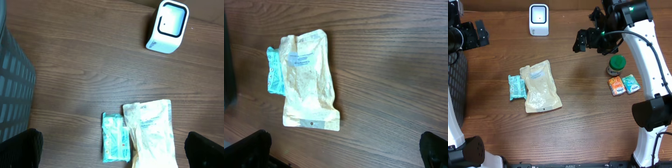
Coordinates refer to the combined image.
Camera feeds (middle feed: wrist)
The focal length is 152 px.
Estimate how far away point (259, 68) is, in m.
0.449
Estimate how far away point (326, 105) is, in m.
0.341
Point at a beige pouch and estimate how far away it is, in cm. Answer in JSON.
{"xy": [308, 80], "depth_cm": 33.6}
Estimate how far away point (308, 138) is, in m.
0.432
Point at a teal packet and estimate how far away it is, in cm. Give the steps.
Pixel: (275, 74)
Edges: (275, 49), (276, 93)
Span in the image = √((276 - 275)² + (93 - 49)²) = 44 px
Physical span ≈ 11.5 cm
Distance from the camera = focal length · physical span / span in the image = 152 · 11.5 / 44 = 39.7 cm
